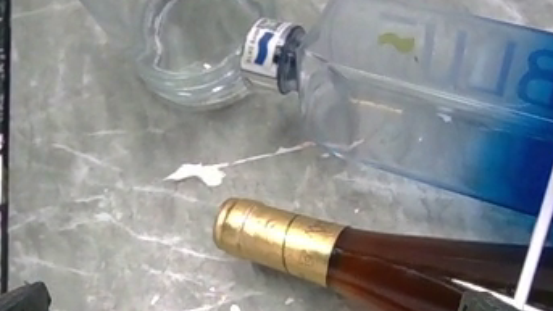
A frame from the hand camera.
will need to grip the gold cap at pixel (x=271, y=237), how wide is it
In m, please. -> 0.026
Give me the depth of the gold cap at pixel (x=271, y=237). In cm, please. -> 32.7
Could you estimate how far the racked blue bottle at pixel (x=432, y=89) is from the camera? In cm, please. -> 29.5
